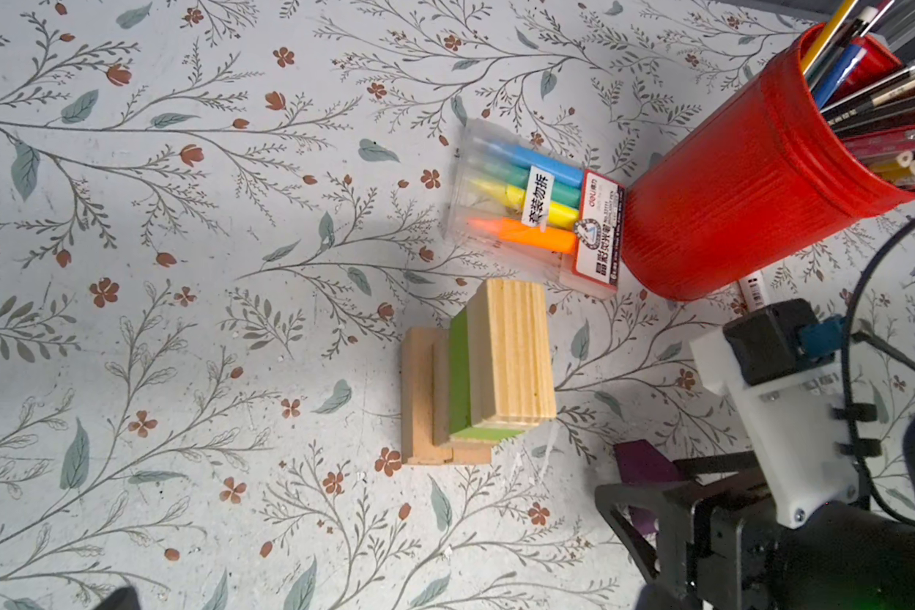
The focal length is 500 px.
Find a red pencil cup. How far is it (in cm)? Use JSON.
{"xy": [760, 184], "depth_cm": 29.8}
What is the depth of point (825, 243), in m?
0.464
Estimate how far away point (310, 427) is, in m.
0.305
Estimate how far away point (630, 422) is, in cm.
36.0
